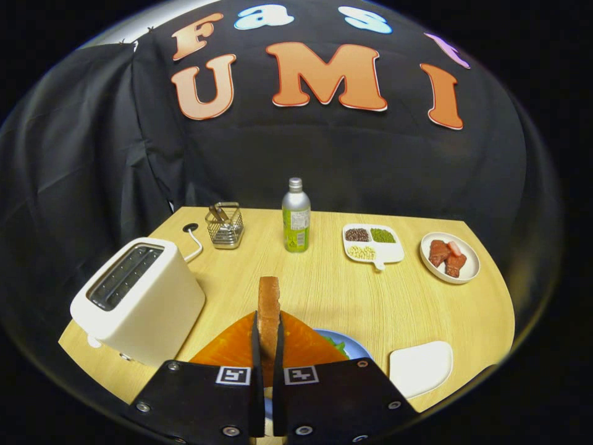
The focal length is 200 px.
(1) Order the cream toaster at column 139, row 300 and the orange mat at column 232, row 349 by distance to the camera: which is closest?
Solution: the orange mat
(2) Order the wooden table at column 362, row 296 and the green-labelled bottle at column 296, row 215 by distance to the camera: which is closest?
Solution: the wooden table
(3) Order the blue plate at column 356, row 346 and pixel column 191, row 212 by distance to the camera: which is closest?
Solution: the blue plate at column 356, row 346
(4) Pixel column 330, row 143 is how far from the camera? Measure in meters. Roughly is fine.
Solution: 0.62 m
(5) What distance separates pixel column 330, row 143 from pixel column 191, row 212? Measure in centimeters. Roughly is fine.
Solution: 58 cm
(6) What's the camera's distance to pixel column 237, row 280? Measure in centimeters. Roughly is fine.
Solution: 41 cm
